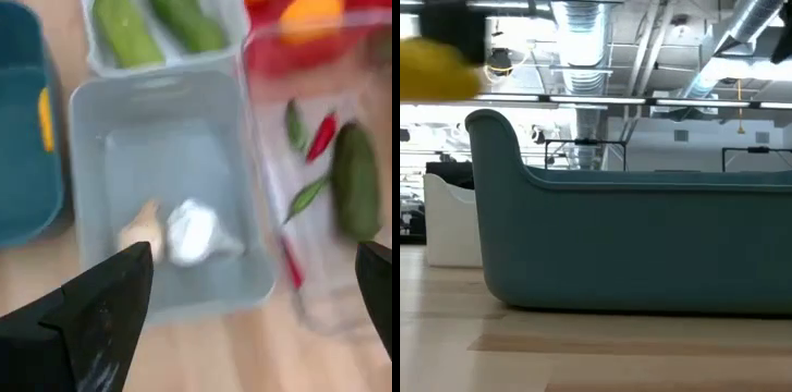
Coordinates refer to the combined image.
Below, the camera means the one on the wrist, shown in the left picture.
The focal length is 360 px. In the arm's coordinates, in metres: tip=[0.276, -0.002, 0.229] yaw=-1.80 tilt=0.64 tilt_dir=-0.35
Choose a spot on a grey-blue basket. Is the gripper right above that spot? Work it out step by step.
Grey-blue basket: pixel (122, 130)
Where the gripper would land: (212, 284)
Offset right in the picture ≈ -0.091 m
Offset up in the picture ≈ 0.149 m
Picture right, in the arm's axes = (cos(yaw), sin(yaw)) = (cos(-1.80), sin(-1.80)) = (-0.227, -0.974)
Picture up, in the arm's axes = (-sin(yaw), cos(yaw)) = (0.974, -0.227)
Move = offset right × picture right + offset up × picture up = -0.091 × (-0.227, -0.974) + 0.149 × (0.974, -0.227) = (0.166, 0.055) m
Goal = tip + move = (0.276, -0.002) + (0.166, 0.055) = (0.442, 0.053) m
Length of the move = √(0.166² + 0.055²) = 0.175 m
Lined up (within 0.02 m)? 0.175 ≥ 0.02, so no
